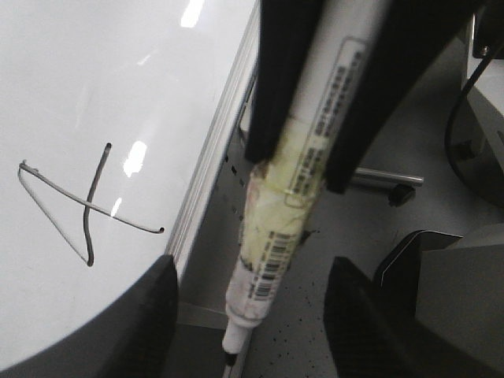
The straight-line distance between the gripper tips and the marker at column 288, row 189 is 4cm.
